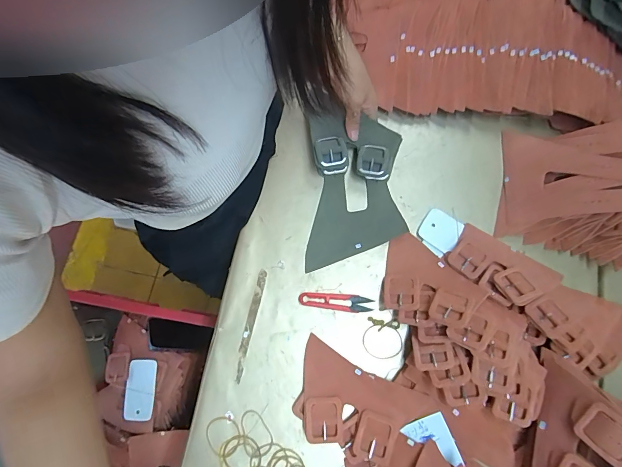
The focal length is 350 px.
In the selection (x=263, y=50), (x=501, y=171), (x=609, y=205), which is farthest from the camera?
(x=501, y=171)

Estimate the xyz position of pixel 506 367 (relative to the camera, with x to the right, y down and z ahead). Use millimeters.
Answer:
(227, 155, 402)

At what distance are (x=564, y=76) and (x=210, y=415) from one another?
26.96 inches

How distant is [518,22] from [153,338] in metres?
0.812

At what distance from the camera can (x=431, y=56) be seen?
0.523 meters

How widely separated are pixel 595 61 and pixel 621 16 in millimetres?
60

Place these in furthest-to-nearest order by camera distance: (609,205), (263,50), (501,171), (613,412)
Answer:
1. (501,171)
2. (609,205)
3. (613,412)
4. (263,50)

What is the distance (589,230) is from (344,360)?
383 mm

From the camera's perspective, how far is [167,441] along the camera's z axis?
619 mm

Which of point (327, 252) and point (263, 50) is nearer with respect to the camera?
point (263, 50)

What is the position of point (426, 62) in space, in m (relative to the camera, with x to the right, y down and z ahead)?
(0.174, -0.258, 0.524)

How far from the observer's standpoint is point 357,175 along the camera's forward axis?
0.525 m

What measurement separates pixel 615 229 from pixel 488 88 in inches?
10.25

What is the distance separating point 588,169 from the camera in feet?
1.529

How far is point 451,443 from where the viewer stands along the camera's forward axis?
1.393 feet

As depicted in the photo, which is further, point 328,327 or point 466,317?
point 328,327

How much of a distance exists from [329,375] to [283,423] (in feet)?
0.275

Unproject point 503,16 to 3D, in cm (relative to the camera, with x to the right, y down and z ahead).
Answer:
(29.0, -32.7, 52.3)

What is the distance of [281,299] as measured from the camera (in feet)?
1.576

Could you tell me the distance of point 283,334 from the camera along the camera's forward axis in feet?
1.544

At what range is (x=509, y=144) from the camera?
54.4 centimetres

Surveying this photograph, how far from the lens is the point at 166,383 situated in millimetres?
640

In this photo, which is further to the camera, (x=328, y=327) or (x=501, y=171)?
(x=501, y=171)
